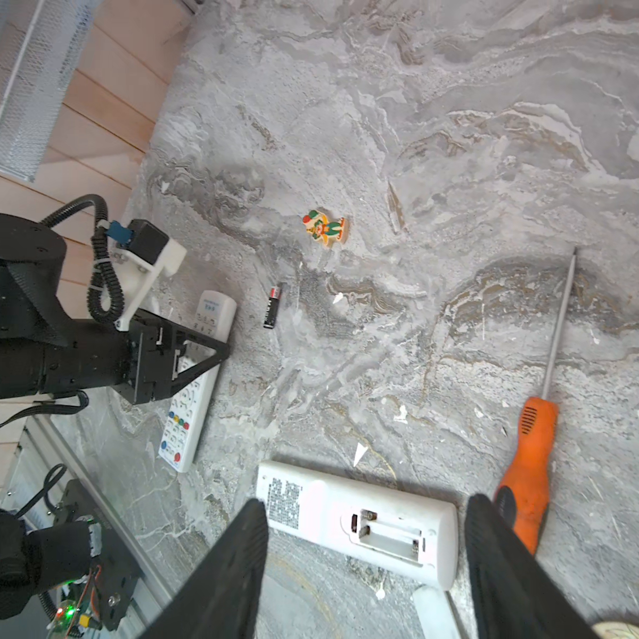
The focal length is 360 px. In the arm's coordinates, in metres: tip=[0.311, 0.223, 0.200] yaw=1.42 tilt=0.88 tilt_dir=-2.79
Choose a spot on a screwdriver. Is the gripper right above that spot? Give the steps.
Screwdriver: pixel (521, 493)
Going straight down, the gripper lands at: (492, 456)
Offset right in the image ≈ 0.020 m
Offset up in the image ≈ -0.017 m
Image right, in the arm's axes = (cos(yaw), sin(yaw)) = (cos(1.42), sin(1.42)) = (0.150, 0.989)
Image up, in the arm's axes = (-sin(yaw), cos(yaw)) = (-0.989, 0.150)
Move = offset right · image right + offset up · image up = 0.020 · (0.150, 0.989) + (-0.017) · (-0.989, 0.150) = (0.020, 0.017) m
Goal = tip + move = (0.311, 0.223) + (0.020, 0.017) = (0.331, 0.240) m
Length of the move = √(0.020² + 0.017²) = 0.026 m
Lined up (within 0.02 m)? 0.026 ≥ 0.02, so no
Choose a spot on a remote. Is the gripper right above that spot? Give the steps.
Remote: pixel (216, 307)
Going straight down, the gripper lands at: (492, 456)
Offset right in the image ≈ -0.273 m
Offset up in the image ≈ 0.138 m
Image right, in the arm's axes = (cos(yaw), sin(yaw)) = (cos(1.42), sin(1.42)) = (0.150, 0.989)
Image up, in the arm's axes = (-sin(yaw), cos(yaw)) = (-0.989, 0.150)
Move = offset right · image right + offset up · image up = -0.273 · (0.150, 0.989) + 0.138 · (-0.989, 0.150) = (-0.177, -0.249) m
Goal = tip + move = (0.311, 0.223) + (-0.177, -0.249) = (0.134, -0.026) m
Length of the move = √((-0.177)² + (-0.249)²) = 0.305 m
Lined up (within 0.02 m)? 0.305 ≥ 0.02, so no
